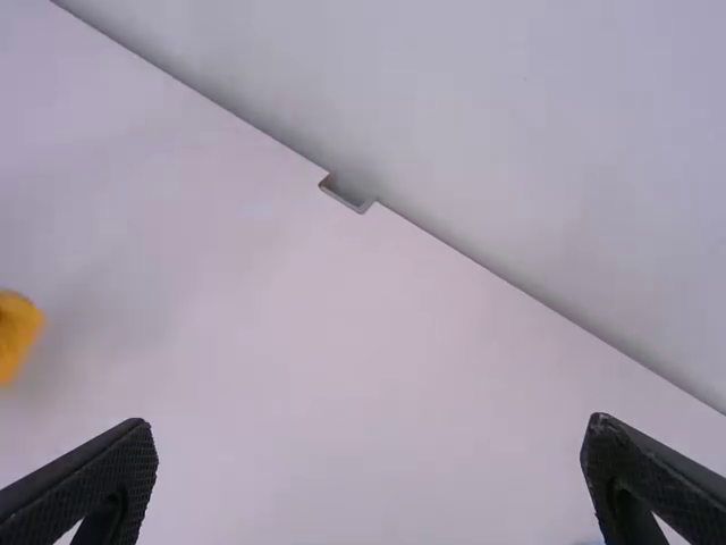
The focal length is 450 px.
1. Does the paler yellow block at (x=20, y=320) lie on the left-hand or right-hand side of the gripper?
left
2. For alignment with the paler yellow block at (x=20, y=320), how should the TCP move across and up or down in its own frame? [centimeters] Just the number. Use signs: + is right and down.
-21.6, 7.2
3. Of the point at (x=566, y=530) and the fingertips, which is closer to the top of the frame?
the fingertips
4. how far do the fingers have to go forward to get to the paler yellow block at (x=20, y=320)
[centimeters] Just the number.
16.5
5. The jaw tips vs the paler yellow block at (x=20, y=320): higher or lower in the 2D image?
lower
